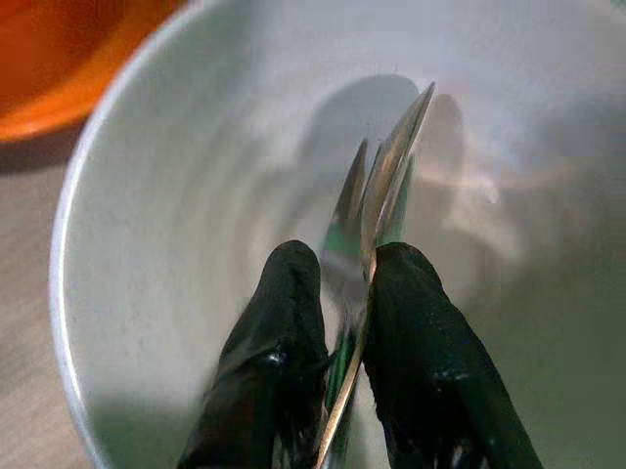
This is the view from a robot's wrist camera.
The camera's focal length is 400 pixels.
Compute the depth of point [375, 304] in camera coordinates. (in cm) 7.8 centimeters
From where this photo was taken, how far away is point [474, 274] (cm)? 13.3 centimeters
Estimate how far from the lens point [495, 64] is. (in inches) 4.5 inches
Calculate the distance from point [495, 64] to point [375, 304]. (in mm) 82 millimeters
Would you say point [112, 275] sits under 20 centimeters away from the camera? Yes
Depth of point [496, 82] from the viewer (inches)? 4.6 inches
